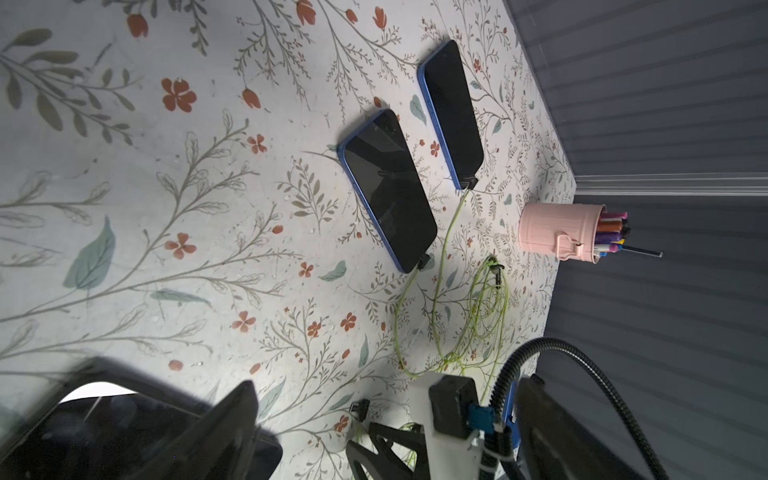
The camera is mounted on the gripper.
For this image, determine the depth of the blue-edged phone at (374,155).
Around 23.9 centimetres
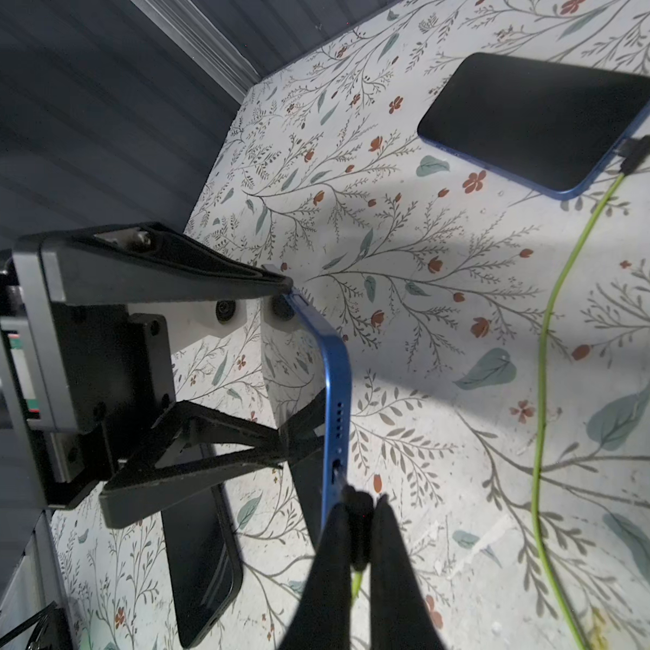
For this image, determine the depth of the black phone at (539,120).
Around 22.7 centimetres
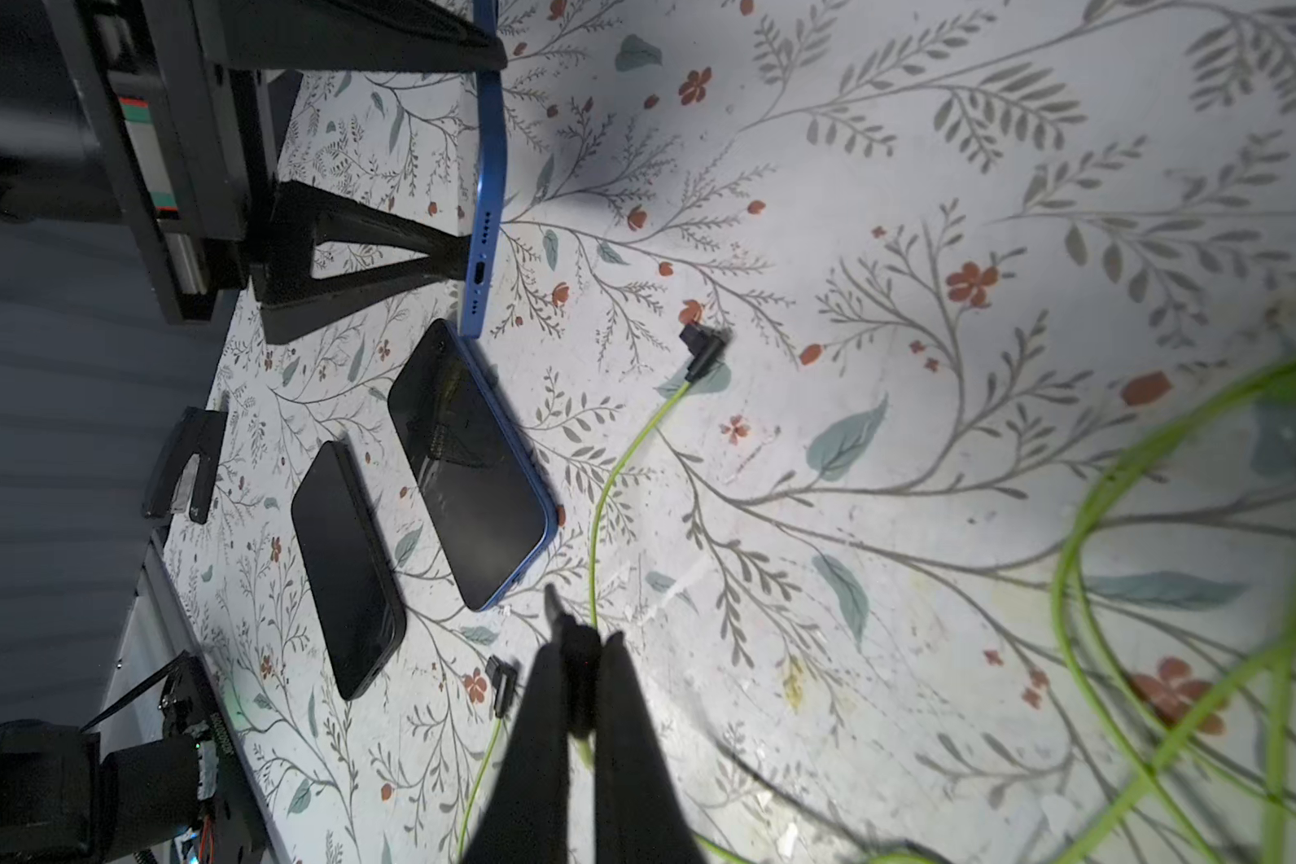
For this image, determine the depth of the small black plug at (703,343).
Around 21.8 centimetres
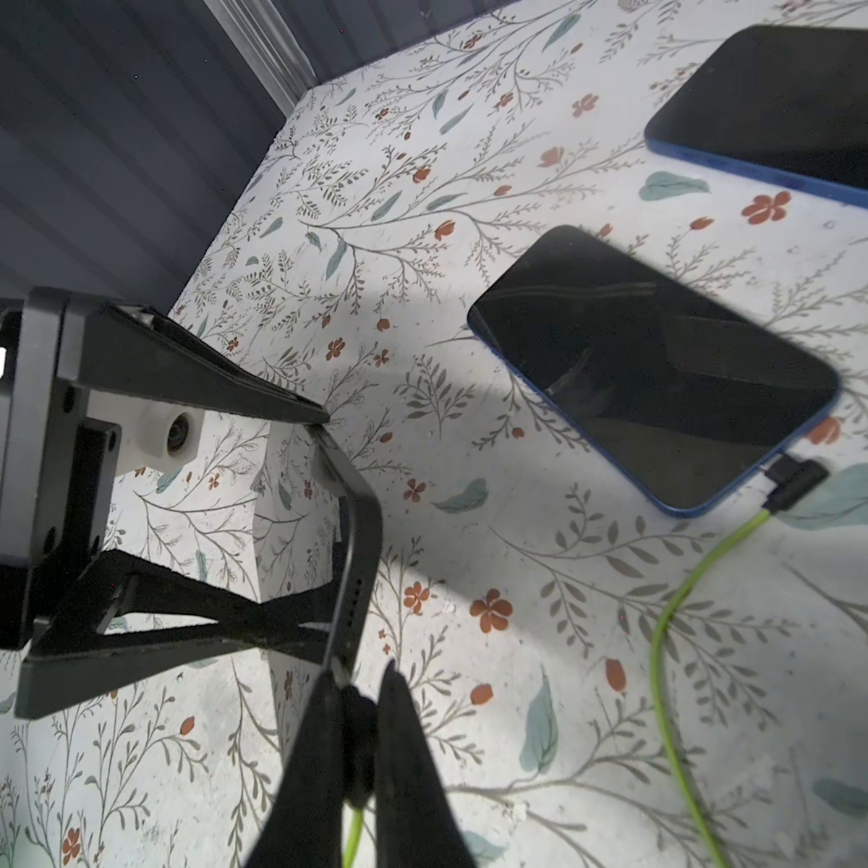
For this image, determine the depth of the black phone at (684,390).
Around 19.3 centimetres
